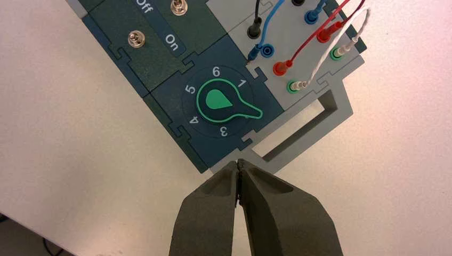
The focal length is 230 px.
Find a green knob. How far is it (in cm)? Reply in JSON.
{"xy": [220, 102], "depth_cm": 21.3}
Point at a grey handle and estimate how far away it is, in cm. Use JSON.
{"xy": [309, 127], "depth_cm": 24.9}
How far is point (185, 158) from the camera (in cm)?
32.2
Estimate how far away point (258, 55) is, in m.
0.231
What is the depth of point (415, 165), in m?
0.320
